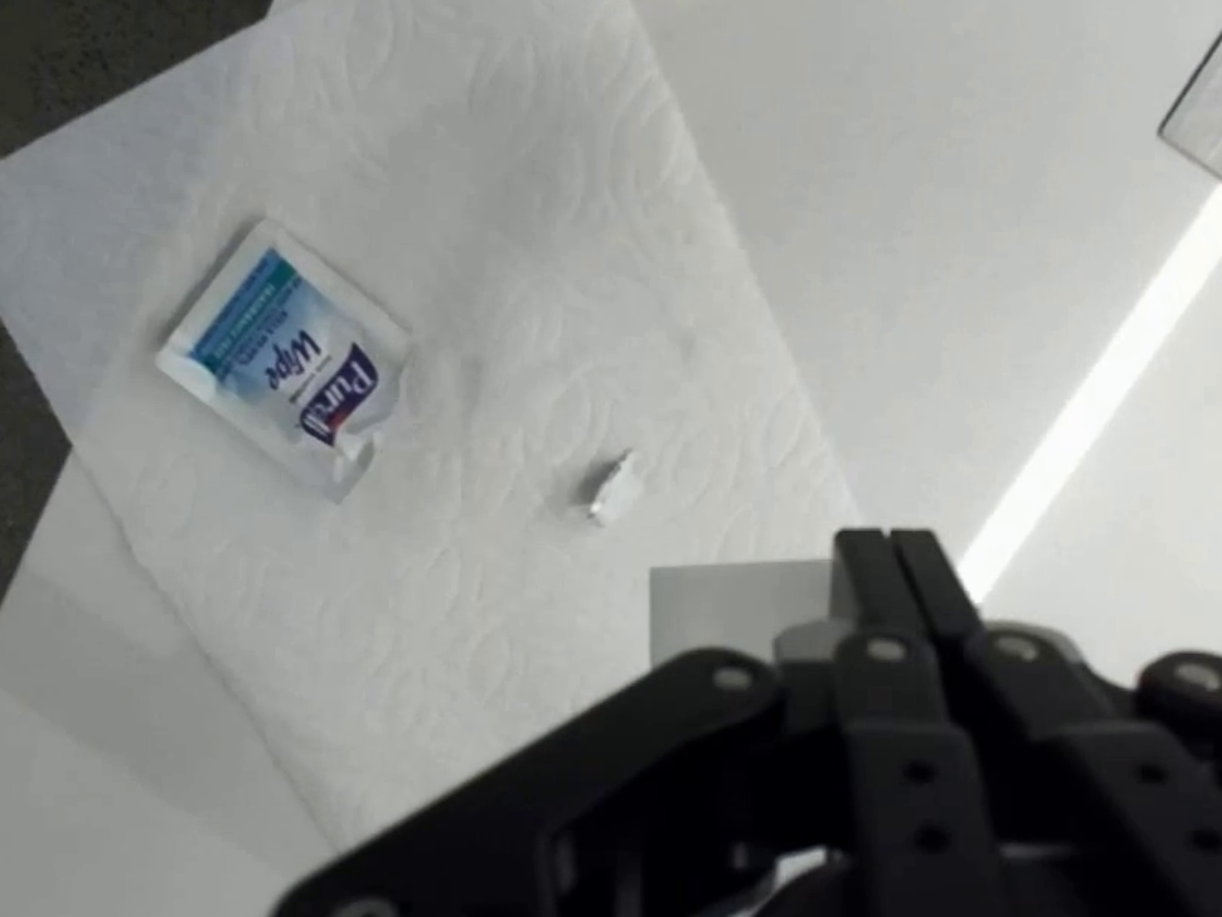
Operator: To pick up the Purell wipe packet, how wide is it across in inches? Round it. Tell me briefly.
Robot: 2 in
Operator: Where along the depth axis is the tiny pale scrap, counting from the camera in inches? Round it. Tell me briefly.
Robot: Depth: 12 in.
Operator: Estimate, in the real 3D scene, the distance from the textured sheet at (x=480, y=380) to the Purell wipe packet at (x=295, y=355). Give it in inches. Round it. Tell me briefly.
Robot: About 2 in apart.
